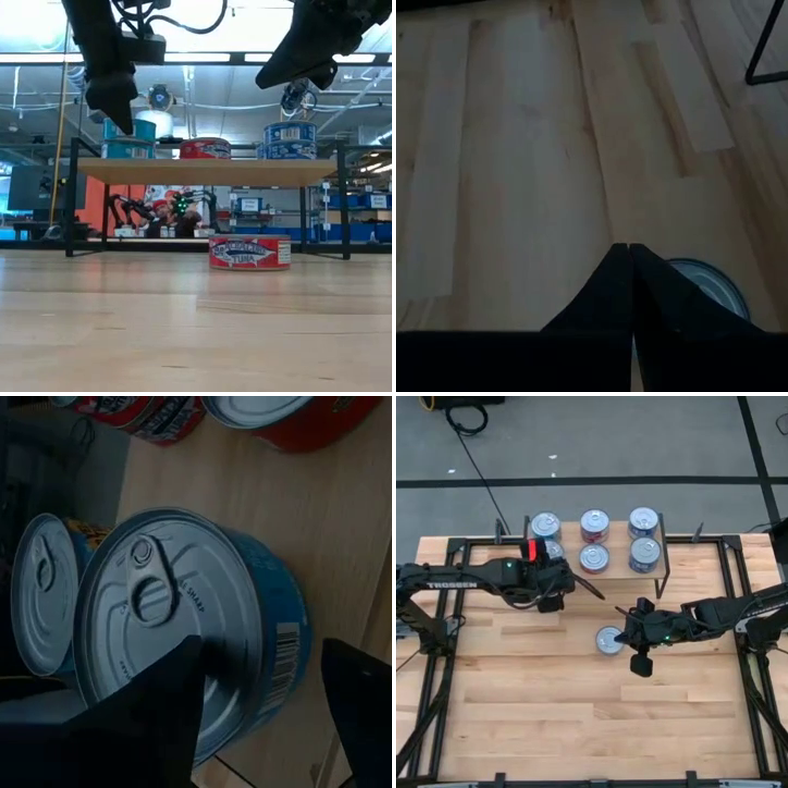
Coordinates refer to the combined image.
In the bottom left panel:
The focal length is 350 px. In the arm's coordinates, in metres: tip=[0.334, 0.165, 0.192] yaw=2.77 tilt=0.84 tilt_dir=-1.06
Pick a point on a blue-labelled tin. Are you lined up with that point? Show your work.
Blue-labelled tin: at (186, 624)
Going straight down, the gripper lands at: (270, 656)
Gap right in the picture ≈ -0.026 m
Gap up in the picture ≈ 0.010 m
Picture right, in the arm's axes = (cos(yaw), sin(yaw)) = (cos(2.77), sin(2.77)) = (-0.932, 0.363)
Picture up, in the arm's axes = (-sin(yaw), cos(yaw)) = (-0.363, -0.932)
Move = gap right · picture right + gap up · picture up = -0.026 · (-0.932, 0.363) + 0.010 · (-0.363, -0.932) = (0.021, -0.019) m
New position = tip + move = (0.334, 0.165) + (0.021, -0.019) = (0.355, 0.146) m
Length of the move = √(0.021² + (-0.019)²) = 0.028 m
Lined up (within 0.02 m)? 0.028 ≥ 0.02, so no
